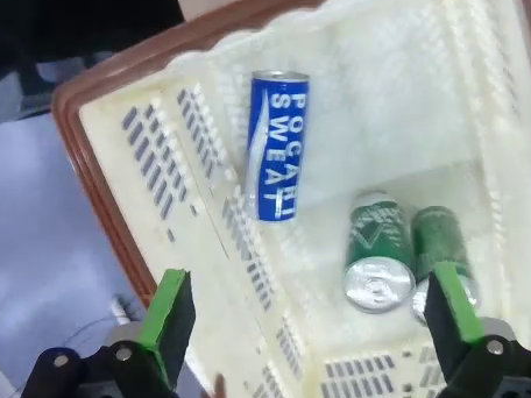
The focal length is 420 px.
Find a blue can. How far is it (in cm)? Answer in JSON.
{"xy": [277, 109], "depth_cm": 34.6}
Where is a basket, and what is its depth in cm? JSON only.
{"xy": [420, 40], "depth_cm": 34.6}
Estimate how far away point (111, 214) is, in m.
0.229
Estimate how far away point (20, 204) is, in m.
1.608
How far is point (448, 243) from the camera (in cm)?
31.6
